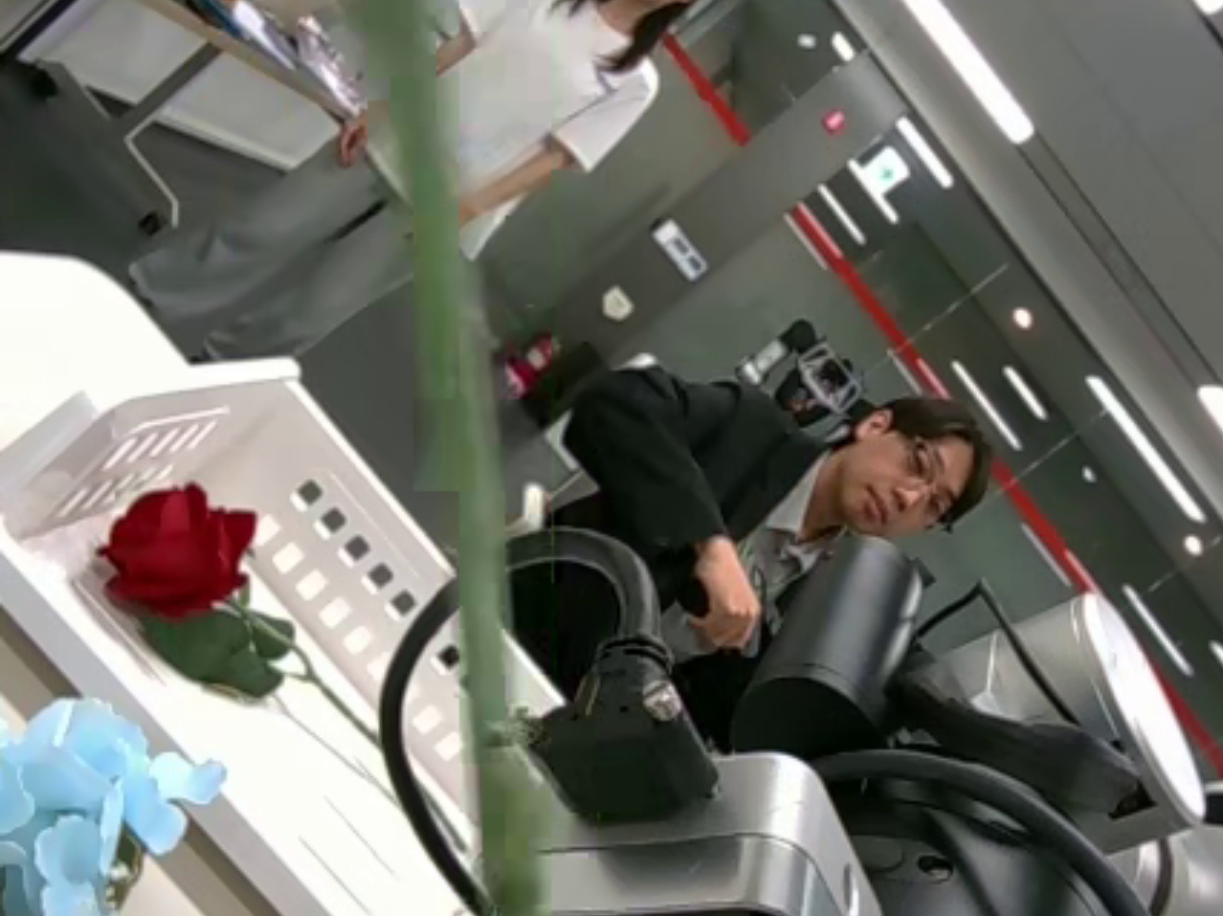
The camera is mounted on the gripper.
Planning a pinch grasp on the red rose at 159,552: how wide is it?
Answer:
approx. 7.5 cm
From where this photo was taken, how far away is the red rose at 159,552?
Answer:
approx. 63.0 cm
